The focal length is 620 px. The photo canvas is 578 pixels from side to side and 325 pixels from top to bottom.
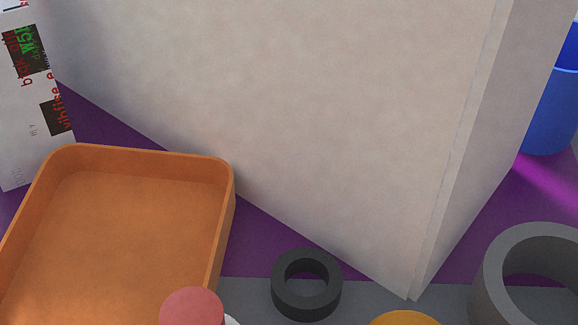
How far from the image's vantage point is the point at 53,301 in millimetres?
442

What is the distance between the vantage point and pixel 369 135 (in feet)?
1.202

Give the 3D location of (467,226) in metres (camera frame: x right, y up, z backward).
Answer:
(0.139, -0.050, -0.486)

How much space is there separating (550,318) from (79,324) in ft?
1.087

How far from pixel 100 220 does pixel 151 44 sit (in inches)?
5.68

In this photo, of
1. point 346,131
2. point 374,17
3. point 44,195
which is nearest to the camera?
point 374,17

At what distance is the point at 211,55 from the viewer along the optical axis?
41.9 cm

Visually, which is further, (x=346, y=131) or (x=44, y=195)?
(x=44, y=195)

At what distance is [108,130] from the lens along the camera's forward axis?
562 millimetres

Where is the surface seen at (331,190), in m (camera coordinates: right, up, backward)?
(0.029, -0.019, -0.425)

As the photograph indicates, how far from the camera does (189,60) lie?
1.440 feet

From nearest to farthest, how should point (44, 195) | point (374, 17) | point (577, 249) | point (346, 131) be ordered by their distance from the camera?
1. point (374, 17)
2. point (346, 131)
3. point (577, 249)
4. point (44, 195)

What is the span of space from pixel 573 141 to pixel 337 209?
0.858ft

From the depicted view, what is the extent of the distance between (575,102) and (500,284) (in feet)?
0.614

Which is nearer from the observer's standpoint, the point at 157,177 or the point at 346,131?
the point at 346,131

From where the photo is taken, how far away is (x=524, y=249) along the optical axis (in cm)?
44.2

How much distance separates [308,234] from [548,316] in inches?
7.16

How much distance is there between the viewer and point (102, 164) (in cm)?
51.7

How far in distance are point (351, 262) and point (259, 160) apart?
10.3 cm

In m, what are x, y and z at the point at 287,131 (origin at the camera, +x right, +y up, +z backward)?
(-0.001, 0.021, -0.416)

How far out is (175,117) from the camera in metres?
0.501

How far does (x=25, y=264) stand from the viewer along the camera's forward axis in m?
0.463
